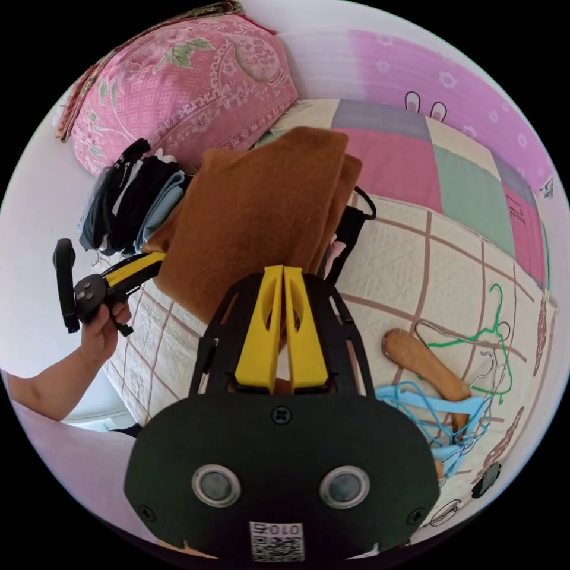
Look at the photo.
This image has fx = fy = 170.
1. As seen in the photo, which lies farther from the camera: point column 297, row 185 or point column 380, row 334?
point column 380, row 334
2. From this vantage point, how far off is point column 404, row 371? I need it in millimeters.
200
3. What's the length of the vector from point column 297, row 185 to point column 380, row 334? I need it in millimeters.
234
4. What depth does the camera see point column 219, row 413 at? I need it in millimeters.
44
